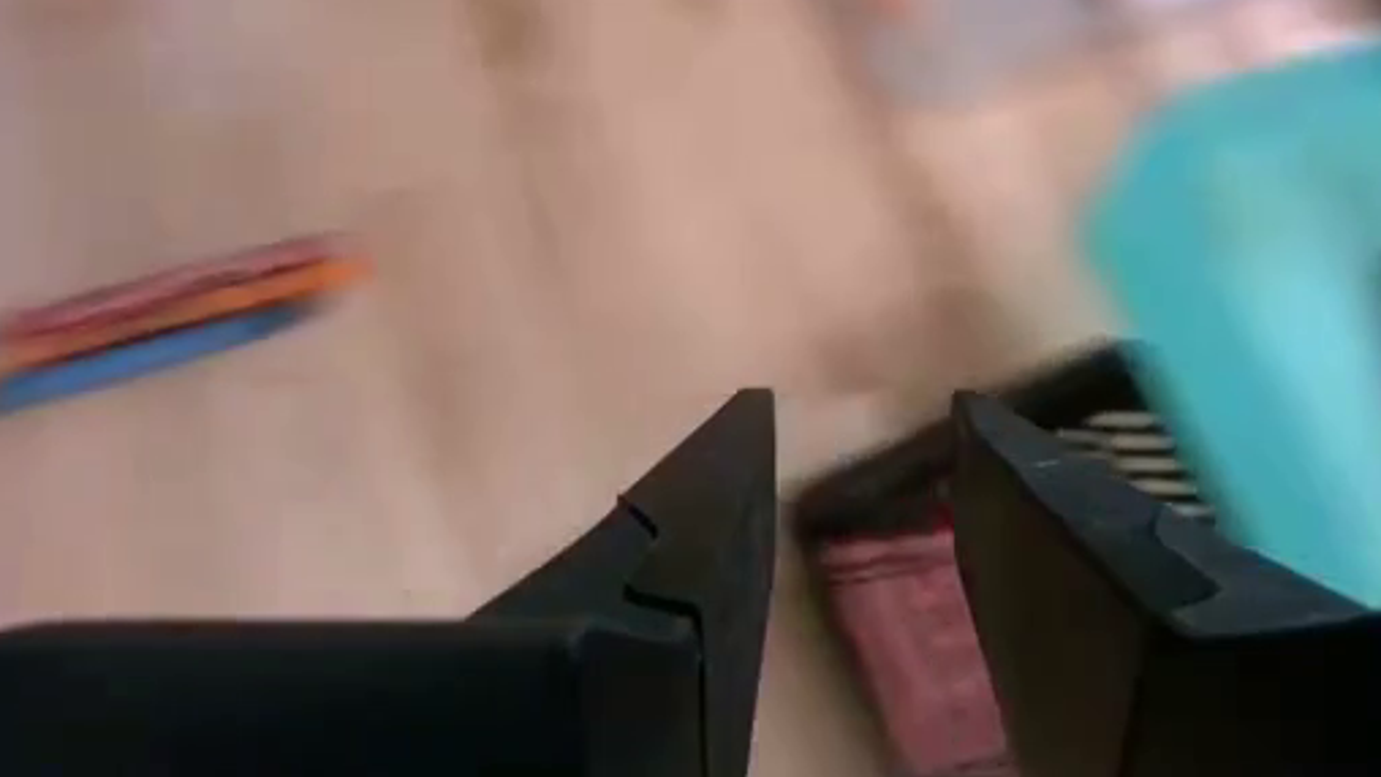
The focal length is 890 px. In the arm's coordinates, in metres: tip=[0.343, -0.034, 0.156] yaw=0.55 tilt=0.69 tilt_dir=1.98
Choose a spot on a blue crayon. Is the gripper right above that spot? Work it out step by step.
Blue crayon: at (104, 368)
Spot straight below the gripper: (768, 528)
Offset right in the image ~ -0.186 m
Offset up in the image ~ 0.040 m
Image right, in the arm's axes = (cos(yaw), sin(yaw)) = (cos(0.55), sin(0.55)) = (0.853, 0.523)
Image up, in the arm's axes = (-sin(yaw), cos(yaw)) = (-0.523, 0.853)
Move = offset right * image right + offset up * image up = -0.186 * (0.853, 0.523) + 0.040 * (-0.523, 0.853) = (-0.180, -0.063) m
Goal = tip + move = (0.343, -0.034) + (-0.180, -0.063) = (0.163, -0.097) m
Distance to move = sqrt((-0.180)**2 + (-0.063)**2) = 0.191 m
Lined up (within 0.02 m)? 0.191 >= 0.02, so no
